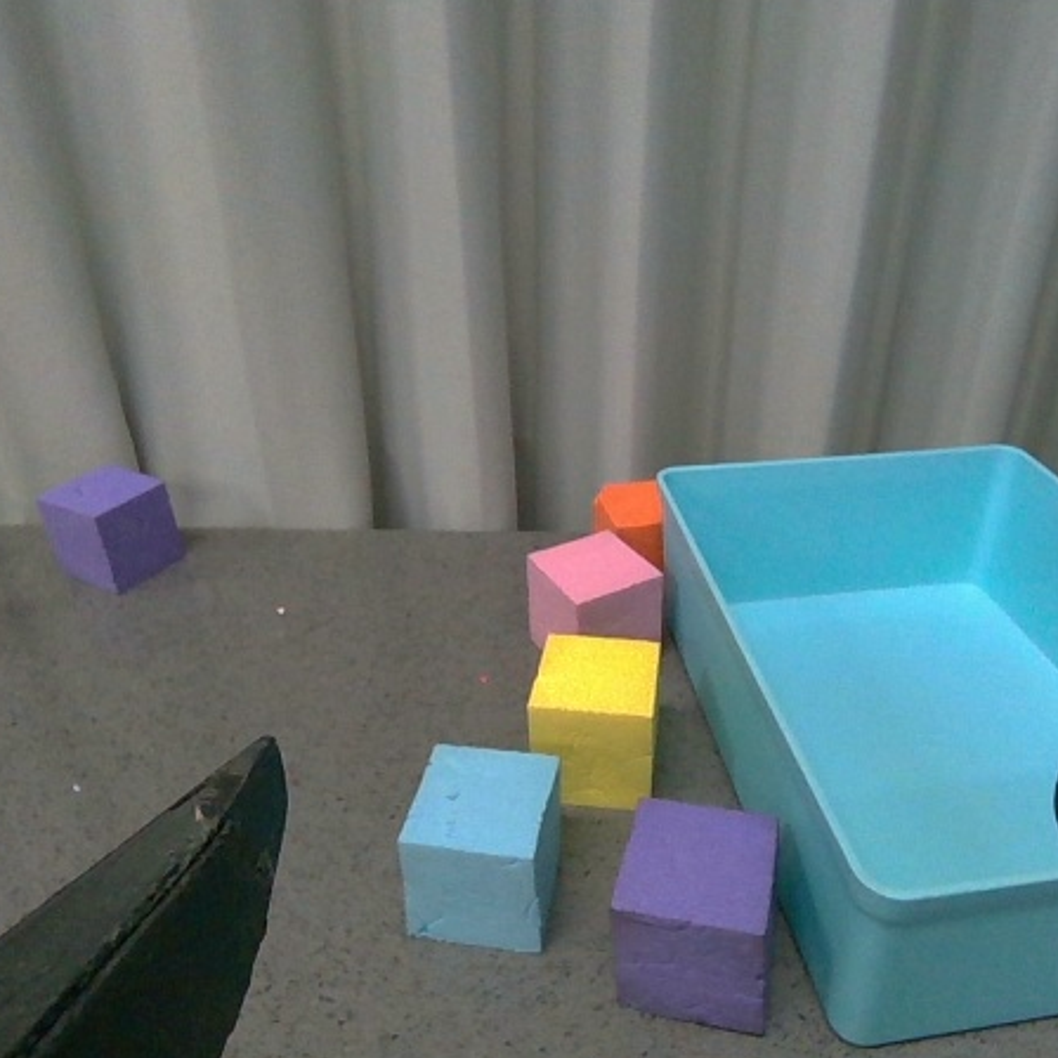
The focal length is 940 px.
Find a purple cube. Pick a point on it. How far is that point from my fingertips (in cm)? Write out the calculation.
Where the fingertips would meet: pixel (648, 763), depth ≈ 10.0 cm
Purple cube: pixel (695, 910), depth ≈ 34.2 cm
Forward = object depth - fingertip depth = 34.2 - 10.0 = 24.2 cm
Right of the fingertips ≈ 3.6 cm
Down from the fingertips ≈ 10.8 cm
Distance = √(forward² + right² + down²) = √(24.2² + 3.6² + 10.8²) = 26.7 cm
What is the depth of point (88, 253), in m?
0.63
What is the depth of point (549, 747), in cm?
45.1
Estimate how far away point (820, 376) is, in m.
0.66
